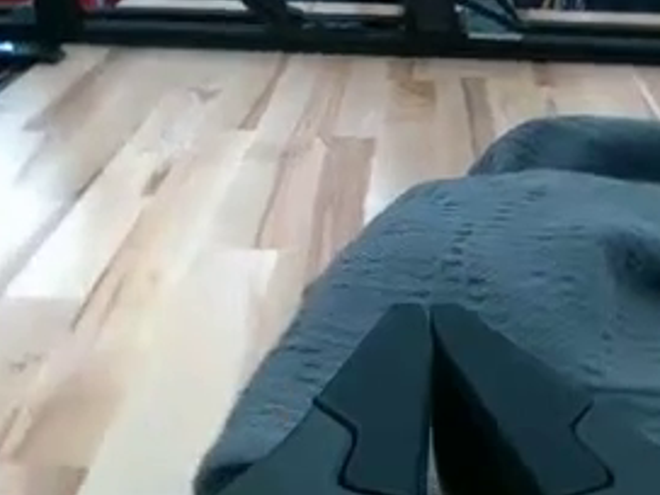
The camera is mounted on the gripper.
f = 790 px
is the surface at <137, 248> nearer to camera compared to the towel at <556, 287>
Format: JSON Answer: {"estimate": false}
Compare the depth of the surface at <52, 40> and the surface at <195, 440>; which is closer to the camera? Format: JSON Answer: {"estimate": "surface at <195, 440>"}
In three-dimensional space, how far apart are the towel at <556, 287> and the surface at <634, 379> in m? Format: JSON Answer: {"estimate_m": 0.04}
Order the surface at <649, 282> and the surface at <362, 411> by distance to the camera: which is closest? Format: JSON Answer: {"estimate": "surface at <362, 411>"}
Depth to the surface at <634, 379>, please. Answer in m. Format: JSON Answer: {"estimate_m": 0.25}
